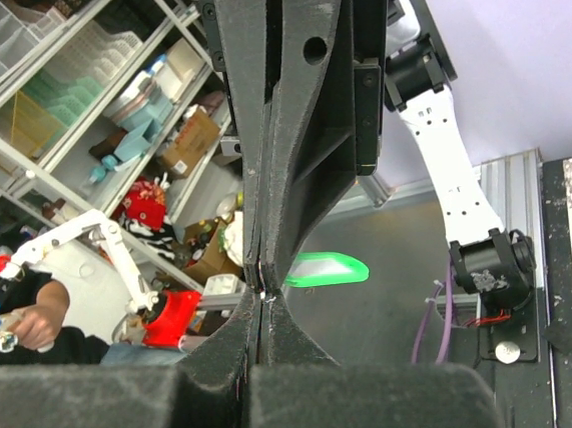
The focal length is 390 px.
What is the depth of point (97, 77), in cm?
207.1
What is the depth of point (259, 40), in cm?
13.7
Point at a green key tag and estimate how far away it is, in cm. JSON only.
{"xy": [318, 269], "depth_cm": 14.6}
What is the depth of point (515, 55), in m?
0.57
